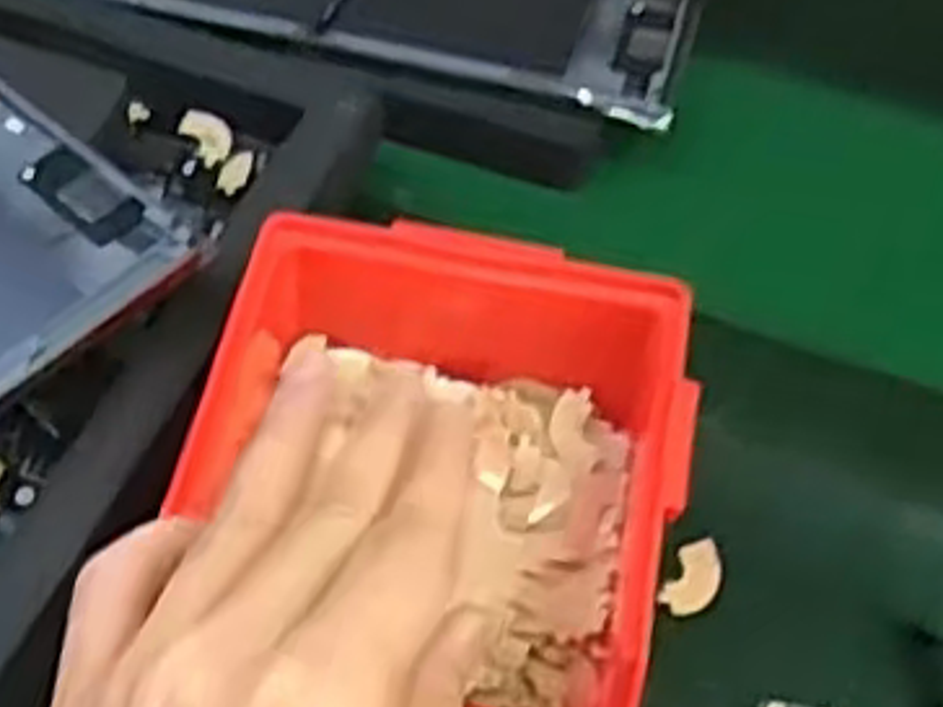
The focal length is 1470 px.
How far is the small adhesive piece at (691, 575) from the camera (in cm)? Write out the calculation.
Edges: (712, 538), (677, 618)
Actual span ≈ 2.5 cm
Span in pixels = sqrt((712 - 677)^2 + (618 - 538)^2) = 87 px
Distance = focal length * actual span / span in pixels = 1470 * 2.5 / 87 = 42.2 cm
